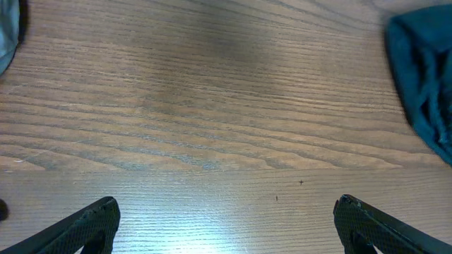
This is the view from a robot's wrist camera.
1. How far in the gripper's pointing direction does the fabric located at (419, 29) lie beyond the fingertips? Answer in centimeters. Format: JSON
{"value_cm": 29}
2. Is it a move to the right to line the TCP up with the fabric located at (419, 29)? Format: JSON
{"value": true}
